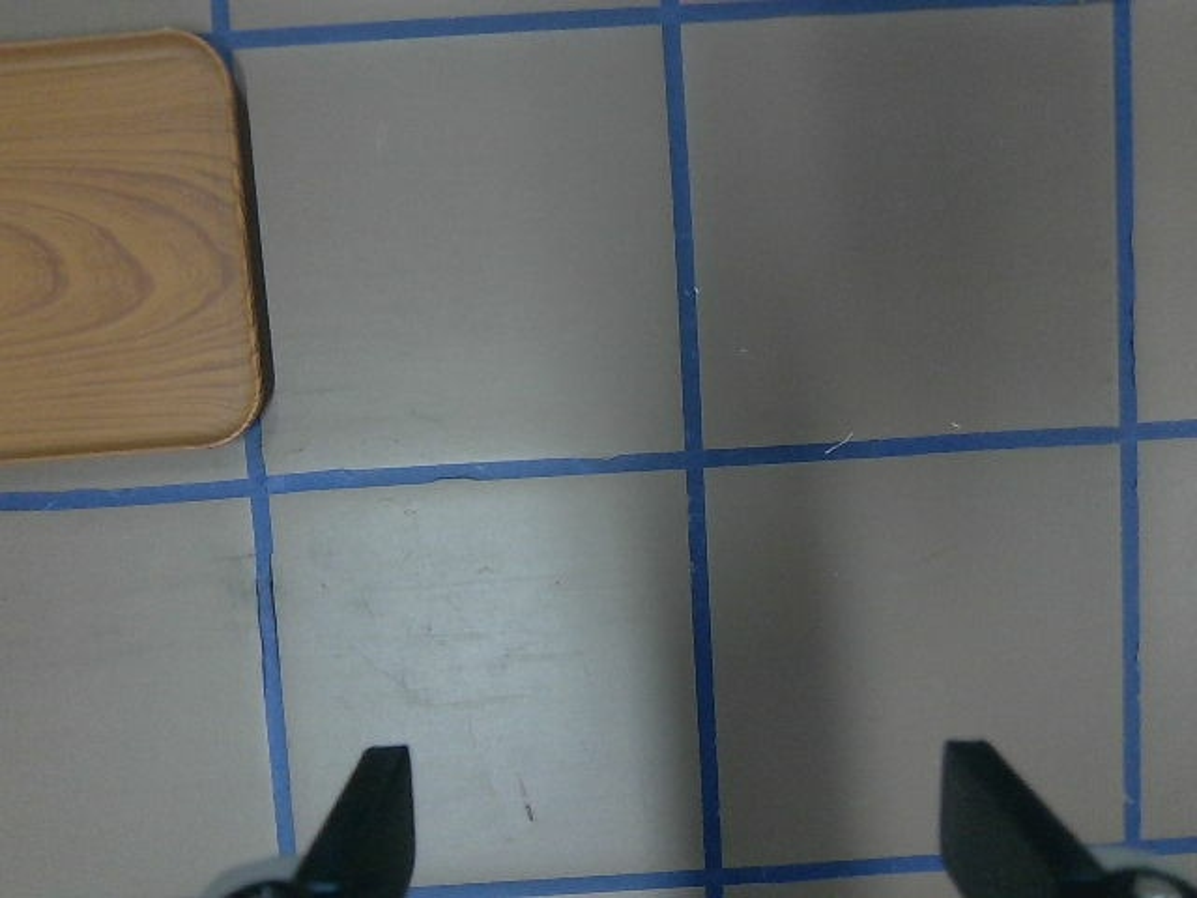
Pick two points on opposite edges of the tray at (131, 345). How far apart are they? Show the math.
Actual size ≈ 22.0 cm
Edge pixels: (104, 39), (135, 449)
Size in pixels = √((135 - 104)² + (449 - 39)²) = 411 px
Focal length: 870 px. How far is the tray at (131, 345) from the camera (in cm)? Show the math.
Distance from the camera = focal length × actual size / size in pixels = 870 × 22.0 / 411 = 46.6 cm
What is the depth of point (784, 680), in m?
0.49
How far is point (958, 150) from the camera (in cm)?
47.0
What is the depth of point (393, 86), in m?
0.47
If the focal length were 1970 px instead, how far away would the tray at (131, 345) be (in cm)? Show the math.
Distance from the camera = focal length × actual size / size in pixels = 1970 × 22.0 / 411 = 105.5 cm
